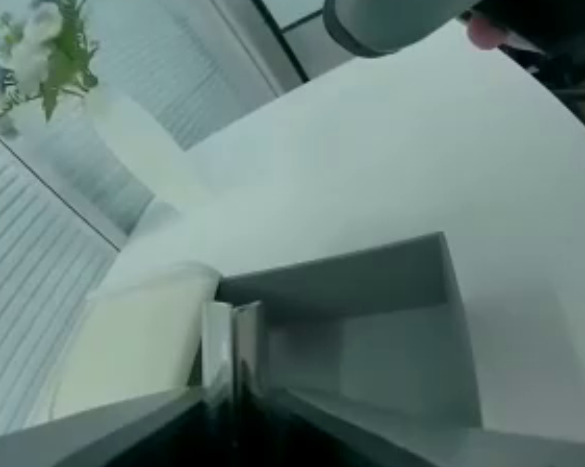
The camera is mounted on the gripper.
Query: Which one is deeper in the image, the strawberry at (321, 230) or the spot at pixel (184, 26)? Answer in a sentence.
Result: This image doesn't seem to have a strawberry in it.
Query: Give the pixel coordinates of the grey open container.
Result: (386, 328)
